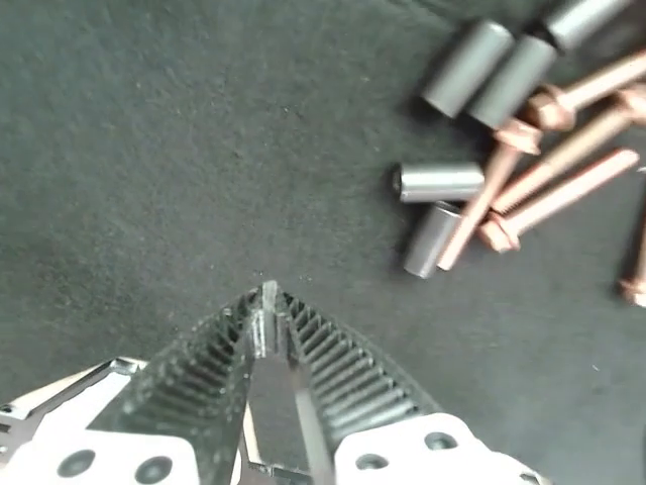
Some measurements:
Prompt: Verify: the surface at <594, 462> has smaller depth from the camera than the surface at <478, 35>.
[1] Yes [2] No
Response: 2

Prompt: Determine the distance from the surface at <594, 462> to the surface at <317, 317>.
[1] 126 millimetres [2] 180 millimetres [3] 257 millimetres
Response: 3

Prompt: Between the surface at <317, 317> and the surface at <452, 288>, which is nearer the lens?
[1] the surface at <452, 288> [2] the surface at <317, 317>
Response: 2

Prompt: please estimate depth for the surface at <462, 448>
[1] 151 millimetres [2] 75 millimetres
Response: 2

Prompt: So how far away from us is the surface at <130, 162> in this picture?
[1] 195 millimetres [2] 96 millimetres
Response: 1

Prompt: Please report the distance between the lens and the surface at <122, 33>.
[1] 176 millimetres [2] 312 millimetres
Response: 1

